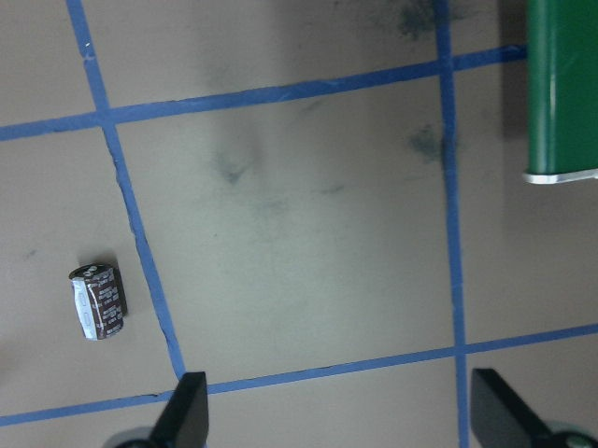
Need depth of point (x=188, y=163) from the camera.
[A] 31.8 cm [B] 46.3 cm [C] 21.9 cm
[A] 31.8 cm
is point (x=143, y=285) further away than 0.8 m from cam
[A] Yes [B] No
[B] No
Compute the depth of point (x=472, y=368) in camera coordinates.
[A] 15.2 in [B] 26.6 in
[A] 15.2 in
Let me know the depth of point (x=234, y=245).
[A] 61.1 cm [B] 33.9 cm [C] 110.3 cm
[B] 33.9 cm
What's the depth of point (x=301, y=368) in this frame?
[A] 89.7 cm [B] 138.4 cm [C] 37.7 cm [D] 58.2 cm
[C] 37.7 cm
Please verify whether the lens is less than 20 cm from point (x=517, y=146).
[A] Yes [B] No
[B] No
